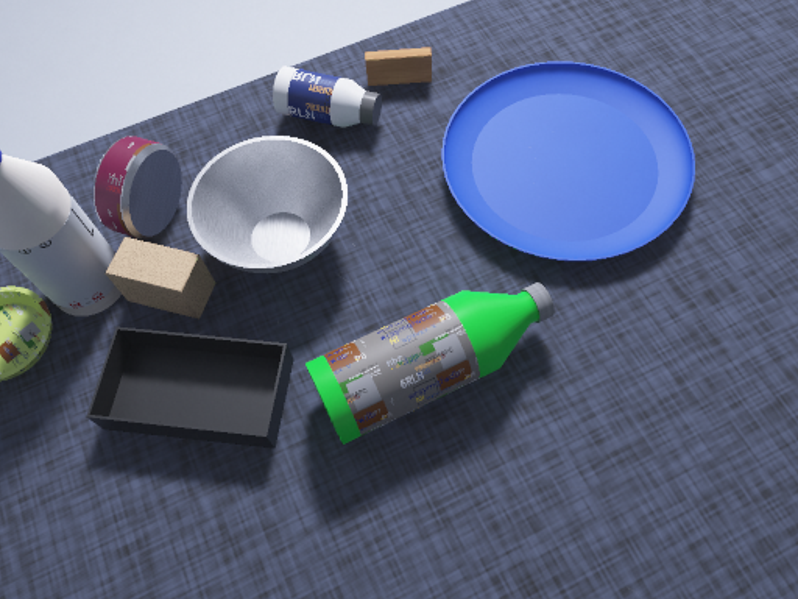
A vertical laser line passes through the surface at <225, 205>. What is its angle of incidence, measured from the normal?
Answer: 54 deg
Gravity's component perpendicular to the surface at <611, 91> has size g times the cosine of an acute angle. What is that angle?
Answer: 21 deg
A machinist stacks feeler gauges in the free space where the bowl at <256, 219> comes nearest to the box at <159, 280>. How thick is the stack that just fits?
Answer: 7 millimetres
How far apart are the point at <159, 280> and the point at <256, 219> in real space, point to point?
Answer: 115 millimetres
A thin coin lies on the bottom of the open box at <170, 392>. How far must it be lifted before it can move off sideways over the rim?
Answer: 30 millimetres
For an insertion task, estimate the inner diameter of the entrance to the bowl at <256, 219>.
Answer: 127 millimetres
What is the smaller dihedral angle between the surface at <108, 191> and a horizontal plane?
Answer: 42 deg
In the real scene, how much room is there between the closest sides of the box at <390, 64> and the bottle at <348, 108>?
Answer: 25 millimetres
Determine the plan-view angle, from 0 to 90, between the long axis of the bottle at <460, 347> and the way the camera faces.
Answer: 69 deg
